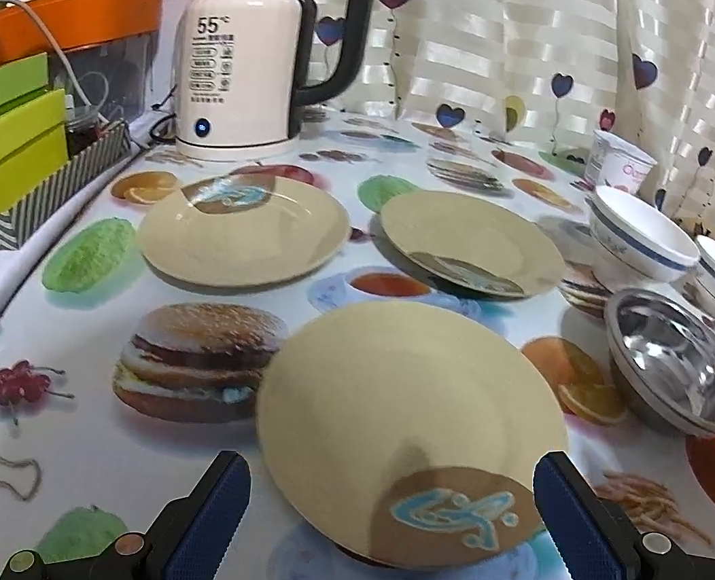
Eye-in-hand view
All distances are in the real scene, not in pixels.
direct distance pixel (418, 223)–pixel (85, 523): 0.30 m.
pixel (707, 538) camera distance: 0.14 m.
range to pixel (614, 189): 0.34 m.
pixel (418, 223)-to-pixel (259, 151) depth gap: 0.09 m.
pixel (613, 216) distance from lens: 0.28 m.
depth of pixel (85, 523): 0.13 m.
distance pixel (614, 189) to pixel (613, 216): 0.08 m.
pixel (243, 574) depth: 0.13 m.
